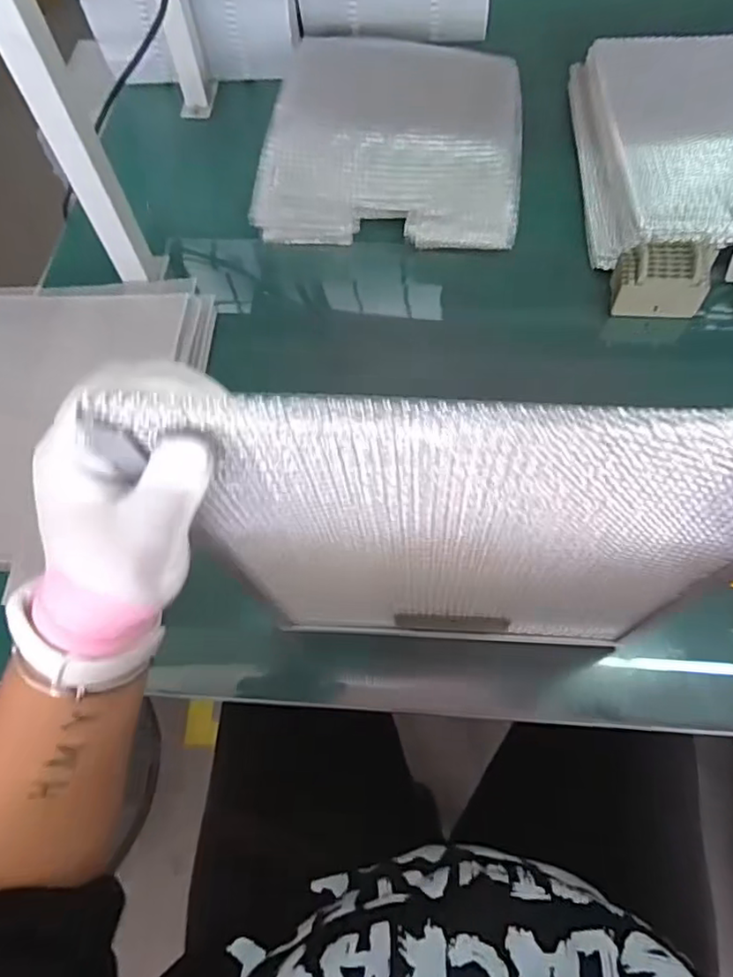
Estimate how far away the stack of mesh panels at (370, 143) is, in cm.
73.3
